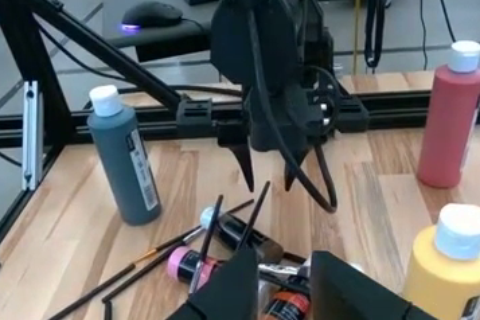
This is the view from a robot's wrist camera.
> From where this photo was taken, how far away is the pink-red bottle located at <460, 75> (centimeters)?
I'd say 44.0 cm.
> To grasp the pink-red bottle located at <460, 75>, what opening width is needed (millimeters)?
I'd estimate 48 mm.
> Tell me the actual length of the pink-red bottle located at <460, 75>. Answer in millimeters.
It measures roughly 165 mm.
